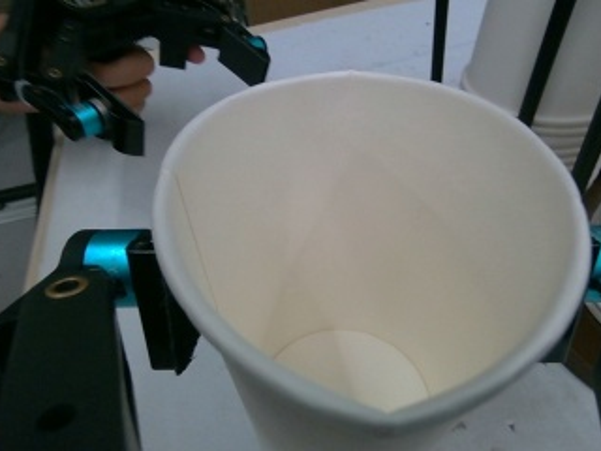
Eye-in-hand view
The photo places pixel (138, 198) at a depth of 0.262 m.
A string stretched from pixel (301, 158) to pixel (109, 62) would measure 0.197 m.
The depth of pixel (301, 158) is 0.112 m.
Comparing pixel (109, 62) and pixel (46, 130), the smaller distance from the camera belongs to pixel (109, 62).
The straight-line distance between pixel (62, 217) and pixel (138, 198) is 0.047 m.
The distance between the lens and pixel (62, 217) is 0.258 m.
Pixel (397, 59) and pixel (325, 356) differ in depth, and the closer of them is pixel (325, 356).
